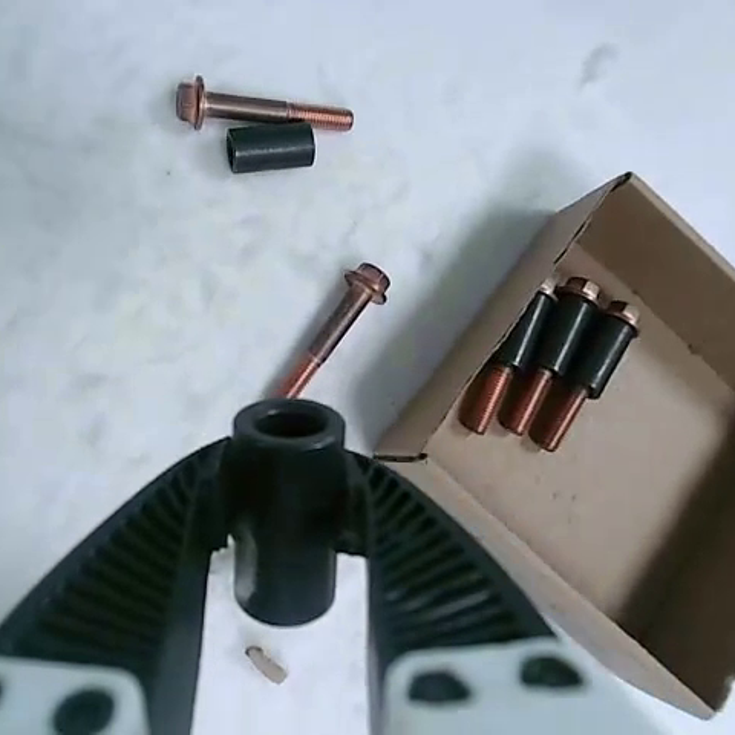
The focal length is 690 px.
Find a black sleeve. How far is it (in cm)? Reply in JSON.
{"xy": [285, 527], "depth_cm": 11.7}
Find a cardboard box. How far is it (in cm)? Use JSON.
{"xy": [656, 458], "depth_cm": 31.2}
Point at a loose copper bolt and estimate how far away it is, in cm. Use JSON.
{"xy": [334, 331], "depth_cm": 27.6}
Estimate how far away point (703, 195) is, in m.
0.340
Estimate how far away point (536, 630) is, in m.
0.085
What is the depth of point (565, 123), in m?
0.326
